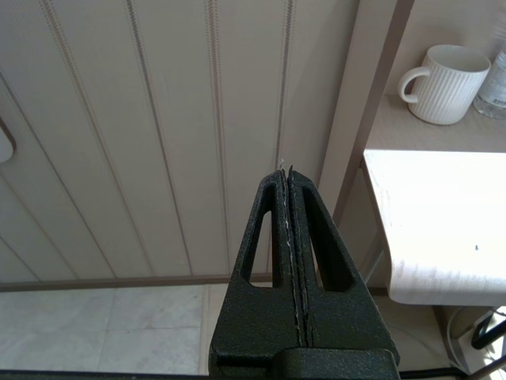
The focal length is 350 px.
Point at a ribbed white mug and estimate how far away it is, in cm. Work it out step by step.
Pixel: (450, 74)
Endpoints: (420, 118), (460, 46)
Size in the image = √((460 − 420)² + (118 − 46)²) = 82 px
Physical size ≈ 12.9 cm
Depth = focal length × physical size ÷ size in the image = 350 × 12.9 ÷ 82 = 55.1 cm
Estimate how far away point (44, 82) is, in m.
0.64
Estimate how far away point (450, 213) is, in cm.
44.3
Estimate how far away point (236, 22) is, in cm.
56.5
